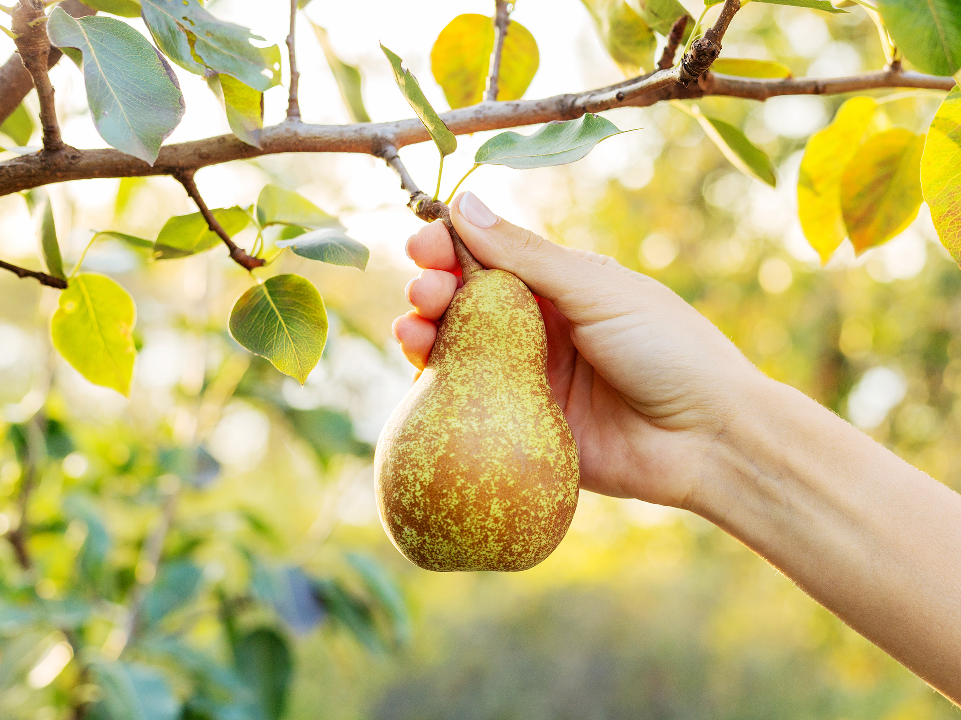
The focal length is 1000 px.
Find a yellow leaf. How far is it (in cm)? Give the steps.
Location: (830, 174)
Opposite edges: (822, 263), (852, 98)
Size in the image = sqrt((852 - 822)^2 + (263 - 98)^2) = 168 px
Physical size: about 7.7 cm
Depth = focal length * physical size / size in the image = 1000 * 7.7 / 168 = 45.8 cm
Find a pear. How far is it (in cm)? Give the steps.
Location: (479, 441)
Opposite edges: (465, 570), (498, 272)
Size in the image = sqrt((498 - 465)^2 + (570 - 272)^2) = 300 px
Physical size: about 10.8 cm
Depth = focal length * physical size / size in the image = 1000 * 10.8 / 300 = 36.0 cm
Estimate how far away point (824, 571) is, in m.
0.43
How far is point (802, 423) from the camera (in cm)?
44.7
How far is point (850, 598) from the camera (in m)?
0.42
